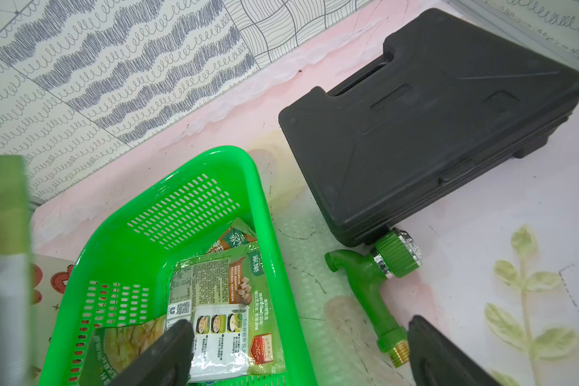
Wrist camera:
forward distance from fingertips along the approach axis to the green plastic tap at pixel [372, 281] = 10 centimeters
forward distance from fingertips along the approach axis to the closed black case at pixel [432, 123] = 15 centimeters
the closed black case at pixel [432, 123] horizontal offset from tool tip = right by 12 centimeters
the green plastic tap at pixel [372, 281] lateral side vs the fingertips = right
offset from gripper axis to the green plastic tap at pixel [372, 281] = right by 7 centimeters; down by 7 centimeters
